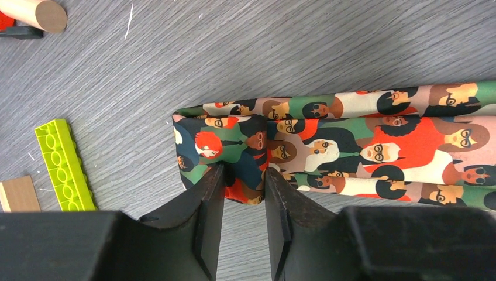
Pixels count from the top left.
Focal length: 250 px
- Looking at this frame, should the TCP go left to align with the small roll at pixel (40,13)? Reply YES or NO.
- YES.
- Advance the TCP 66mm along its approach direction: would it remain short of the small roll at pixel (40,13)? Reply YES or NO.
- YES.
